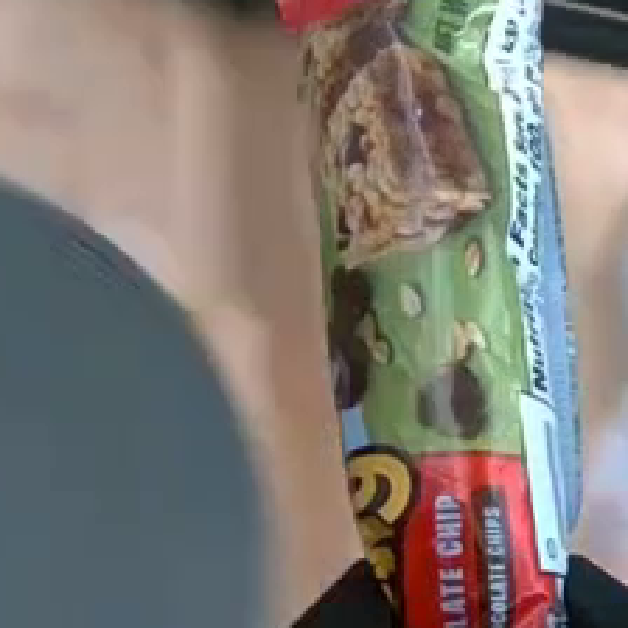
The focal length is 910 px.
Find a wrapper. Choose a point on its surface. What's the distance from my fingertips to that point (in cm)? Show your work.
Where the fingertips would meet: at (466, 592), depth ≈ 10.9 cm
Wrapper: at (410, 1), depth ≈ 10.3 cm
Ahead = object depth - fingertip depth = 10.3 - 10.9 = -0.6 cm
Right of the fingertips ≈ -0.7 cm
Down from the fingertips ≈ -6.8 cm
Total distance = sqrt(ahead^2 + right^2 + down^2) = sqrt((-0.6)^2 + (-0.7)^2 + (-6.8)^2) = 6.9 cm
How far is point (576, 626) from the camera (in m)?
0.086
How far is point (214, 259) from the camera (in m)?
0.419
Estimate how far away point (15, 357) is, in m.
0.366
